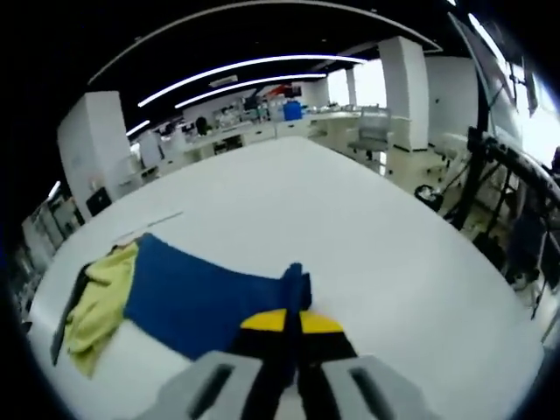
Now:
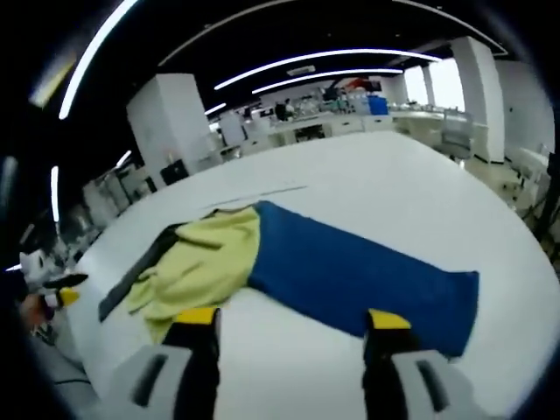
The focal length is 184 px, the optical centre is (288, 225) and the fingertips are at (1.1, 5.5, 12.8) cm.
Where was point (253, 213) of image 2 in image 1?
[135, 248]
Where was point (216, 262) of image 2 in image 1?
[105, 300]
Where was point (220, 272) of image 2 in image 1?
[106, 309]
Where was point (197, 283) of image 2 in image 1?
[93, 319]
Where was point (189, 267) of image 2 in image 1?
[89, 306]
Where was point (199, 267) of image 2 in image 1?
[96, 305]
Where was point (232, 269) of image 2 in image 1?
[113, 306]
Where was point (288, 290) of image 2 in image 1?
[148, 321]
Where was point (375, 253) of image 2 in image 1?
[218, 277]
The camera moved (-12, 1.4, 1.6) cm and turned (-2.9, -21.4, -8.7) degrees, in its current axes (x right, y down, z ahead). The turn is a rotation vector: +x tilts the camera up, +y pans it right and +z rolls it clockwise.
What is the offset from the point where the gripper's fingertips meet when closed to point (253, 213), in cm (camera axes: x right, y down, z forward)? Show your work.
In image 1: (135, 248)
Lens distortion: too large to triangulate
Depth ≈ 34.3 cm
Right of the camera ≈ -6.7 cm
Down from the camera ≈ -2.1 cm
Offset = (right, down, depth) - fingertips = (-6.7, -2.1, 34.3) - (1.1, 5.5, 12.8) = (-7.8, -7.6, 21.5) cm
Between the fingers? no
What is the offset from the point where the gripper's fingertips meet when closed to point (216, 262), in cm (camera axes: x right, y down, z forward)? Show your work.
In image 1: (105, 300)
Lens distortion: too large to triangulate
Depth ≈ 24.4 cm
Right of the camera ≈ -10.3 cm
Down from the camera ≈ 5.4 cm
Offset = (right, down, depth) - fingertips = (-10.3, 5.4, 24.4) - (1.1, 5.5, 12.8) = (-11.4, -0.1, 11.6) cm
Between the fingers? no
